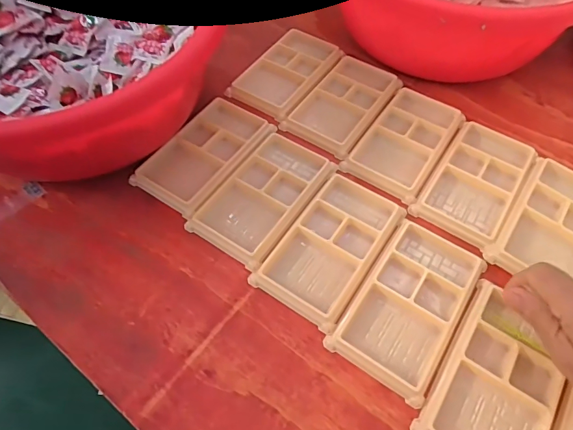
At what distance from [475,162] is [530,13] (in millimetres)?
137

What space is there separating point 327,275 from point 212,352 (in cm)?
11.1

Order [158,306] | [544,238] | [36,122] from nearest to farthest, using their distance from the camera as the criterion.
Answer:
1. [36,122]
2. [158,306]
3. [544,238]

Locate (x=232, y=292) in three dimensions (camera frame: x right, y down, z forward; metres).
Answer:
(-0.045, 0.064, 0.337)

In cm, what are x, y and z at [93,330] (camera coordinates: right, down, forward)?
(-14.8, 8.9, 31.5)

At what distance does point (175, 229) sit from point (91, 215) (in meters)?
0.080

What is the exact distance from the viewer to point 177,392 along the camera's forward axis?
297mm

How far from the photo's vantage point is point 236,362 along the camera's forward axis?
309 mm

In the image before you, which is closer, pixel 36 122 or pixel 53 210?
pixel 36 122

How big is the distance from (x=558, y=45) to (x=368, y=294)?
42.7 centimetres

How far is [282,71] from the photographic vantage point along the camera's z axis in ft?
1.542

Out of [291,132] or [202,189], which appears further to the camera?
[291,132]

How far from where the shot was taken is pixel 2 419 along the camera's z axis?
876mm

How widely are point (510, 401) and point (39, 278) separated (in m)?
0.377

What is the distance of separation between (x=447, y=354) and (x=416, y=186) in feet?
0.506

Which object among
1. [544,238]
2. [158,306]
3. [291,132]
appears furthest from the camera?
[291,132]

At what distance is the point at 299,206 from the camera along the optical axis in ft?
1.218

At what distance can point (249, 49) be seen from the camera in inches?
19.89

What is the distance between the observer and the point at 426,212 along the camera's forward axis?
37.3cm

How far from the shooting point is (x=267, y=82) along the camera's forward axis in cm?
46.2

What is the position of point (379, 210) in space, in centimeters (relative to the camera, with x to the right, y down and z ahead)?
(8.5, -0.4, 37.6)

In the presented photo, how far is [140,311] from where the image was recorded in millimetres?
328
